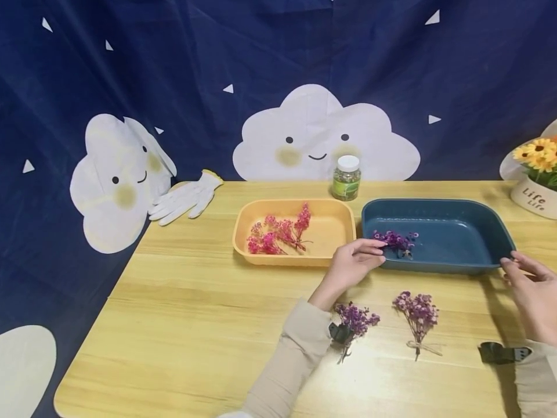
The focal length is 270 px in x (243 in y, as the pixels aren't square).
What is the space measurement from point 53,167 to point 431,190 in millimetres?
777

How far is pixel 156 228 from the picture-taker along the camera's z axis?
67.7 cm

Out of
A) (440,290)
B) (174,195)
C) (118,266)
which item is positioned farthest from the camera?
(174,195)

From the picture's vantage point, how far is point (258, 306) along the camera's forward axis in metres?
0.522

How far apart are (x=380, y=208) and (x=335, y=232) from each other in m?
0.119

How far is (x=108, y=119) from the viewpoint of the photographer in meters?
0.572

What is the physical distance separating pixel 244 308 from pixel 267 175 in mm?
396

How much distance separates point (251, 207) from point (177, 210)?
20.1 centimetres

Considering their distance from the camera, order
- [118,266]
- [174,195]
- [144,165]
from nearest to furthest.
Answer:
[118,266] → [144,165] → [174,195]

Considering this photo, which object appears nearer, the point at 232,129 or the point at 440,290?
the point at 440,290

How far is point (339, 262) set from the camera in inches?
16.91

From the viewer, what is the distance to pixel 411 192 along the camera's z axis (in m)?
0.647

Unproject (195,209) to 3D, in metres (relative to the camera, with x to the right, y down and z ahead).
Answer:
(-0.218, 0.001, 0.708)

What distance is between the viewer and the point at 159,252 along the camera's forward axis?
0.624 m

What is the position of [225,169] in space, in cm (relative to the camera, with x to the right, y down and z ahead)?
(-14.9, -12.2, 75.1)

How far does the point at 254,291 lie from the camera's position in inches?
21.35

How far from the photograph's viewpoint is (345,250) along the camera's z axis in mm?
445

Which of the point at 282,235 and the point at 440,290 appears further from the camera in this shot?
the point at 282,235

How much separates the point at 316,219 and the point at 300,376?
0.344m

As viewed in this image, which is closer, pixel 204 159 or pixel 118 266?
pixel 118 266

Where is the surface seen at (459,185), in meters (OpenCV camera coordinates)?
(0.430, -0.063, 0.665)

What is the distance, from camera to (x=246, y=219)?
25.90 inches

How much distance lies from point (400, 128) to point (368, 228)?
256 mm
